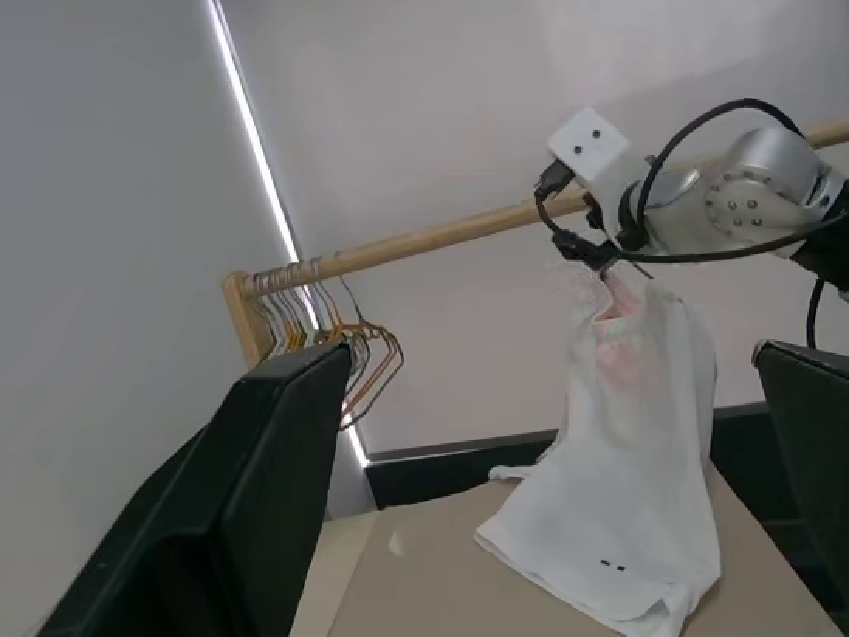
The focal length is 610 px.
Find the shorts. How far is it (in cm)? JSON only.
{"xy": [628, 454], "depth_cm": 60.3}
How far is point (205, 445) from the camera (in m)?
0.068
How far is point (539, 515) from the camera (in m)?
0.627
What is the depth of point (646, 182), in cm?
39.3
